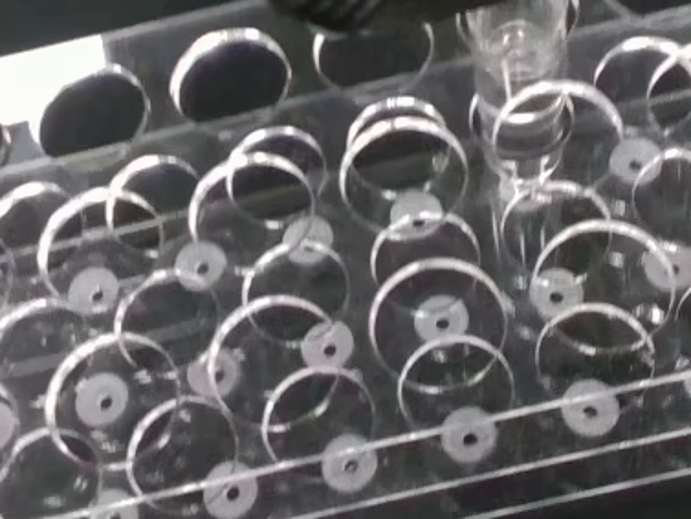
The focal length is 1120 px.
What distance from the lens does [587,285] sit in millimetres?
224

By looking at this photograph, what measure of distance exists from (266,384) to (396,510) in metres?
0.036

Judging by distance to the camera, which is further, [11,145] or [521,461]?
[521,461]

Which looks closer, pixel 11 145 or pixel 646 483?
pixel 11 145

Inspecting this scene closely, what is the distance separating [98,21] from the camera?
0.278 m

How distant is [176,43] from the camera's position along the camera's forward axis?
18.2cm

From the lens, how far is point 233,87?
0.262 meters

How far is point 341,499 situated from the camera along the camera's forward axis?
0.220 meters

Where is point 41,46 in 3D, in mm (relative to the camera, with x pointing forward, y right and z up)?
(278, -75, 53)

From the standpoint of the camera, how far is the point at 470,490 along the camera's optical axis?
0.218 m

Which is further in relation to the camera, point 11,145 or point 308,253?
point 308,253

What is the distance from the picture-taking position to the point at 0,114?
0.607 ft

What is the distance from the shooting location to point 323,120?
21.1 cm

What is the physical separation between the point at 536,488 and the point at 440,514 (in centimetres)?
1.9

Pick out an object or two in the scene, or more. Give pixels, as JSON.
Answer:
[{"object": "rack", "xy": [332, 371]}, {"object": "clear test tube", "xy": [523, 92]}]

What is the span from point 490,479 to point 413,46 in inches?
3.96

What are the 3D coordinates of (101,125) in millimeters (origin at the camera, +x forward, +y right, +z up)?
(263, -57, 32)
